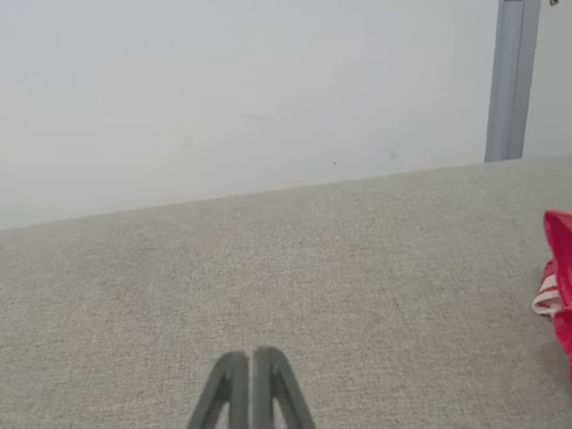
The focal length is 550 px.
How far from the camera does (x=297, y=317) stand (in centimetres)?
29.4

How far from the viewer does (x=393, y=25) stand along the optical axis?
59.9cm

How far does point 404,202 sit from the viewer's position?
0.406 meters

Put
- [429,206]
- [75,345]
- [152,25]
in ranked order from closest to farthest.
[75,345]
[429,206]
[152,25]

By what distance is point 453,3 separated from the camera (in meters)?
0.596

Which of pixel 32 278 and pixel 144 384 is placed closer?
pixel 144 384

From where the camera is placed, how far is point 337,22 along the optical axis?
23.29 inches

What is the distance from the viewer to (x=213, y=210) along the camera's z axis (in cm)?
43.6

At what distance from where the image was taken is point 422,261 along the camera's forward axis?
330 mm

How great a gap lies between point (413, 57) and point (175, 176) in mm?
291

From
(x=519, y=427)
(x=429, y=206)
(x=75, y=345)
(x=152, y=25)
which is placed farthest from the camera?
(x=152, y=25)

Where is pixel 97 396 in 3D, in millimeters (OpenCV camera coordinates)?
(-93, 90, 259)

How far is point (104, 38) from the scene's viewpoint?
570mm

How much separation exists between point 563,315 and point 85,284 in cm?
27.5

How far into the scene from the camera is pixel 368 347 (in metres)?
0.267

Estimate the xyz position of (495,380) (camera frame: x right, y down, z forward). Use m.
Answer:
(0.091, 0.073, 0.241)

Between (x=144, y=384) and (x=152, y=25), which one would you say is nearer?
(x=144, y=384)

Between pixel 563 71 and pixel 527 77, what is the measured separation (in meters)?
0.050

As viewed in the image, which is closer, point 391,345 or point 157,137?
point 391,345

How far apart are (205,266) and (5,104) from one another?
376 mm

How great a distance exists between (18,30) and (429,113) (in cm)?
44.8

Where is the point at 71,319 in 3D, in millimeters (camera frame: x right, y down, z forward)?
(-130, 63, 320)

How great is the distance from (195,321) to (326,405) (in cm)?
9.7
